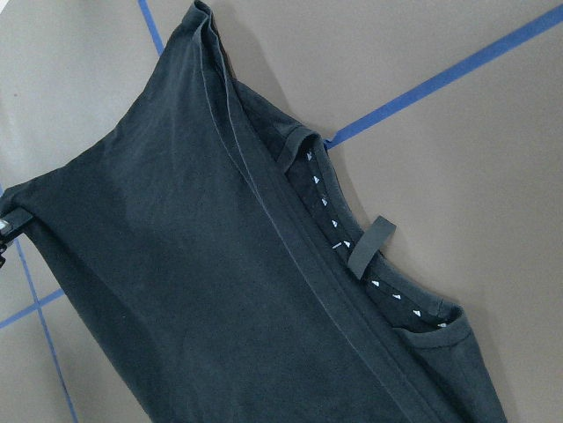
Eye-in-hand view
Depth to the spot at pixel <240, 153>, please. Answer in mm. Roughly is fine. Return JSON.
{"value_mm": 361}
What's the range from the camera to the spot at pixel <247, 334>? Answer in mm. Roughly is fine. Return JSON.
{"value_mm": 391}
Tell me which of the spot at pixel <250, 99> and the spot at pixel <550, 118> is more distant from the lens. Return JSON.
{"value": "spot at pixel <250, 99>"}
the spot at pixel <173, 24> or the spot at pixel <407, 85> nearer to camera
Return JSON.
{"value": "spot at pixel <407, 85>"}
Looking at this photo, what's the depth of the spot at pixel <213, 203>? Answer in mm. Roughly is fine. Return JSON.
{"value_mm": 394}
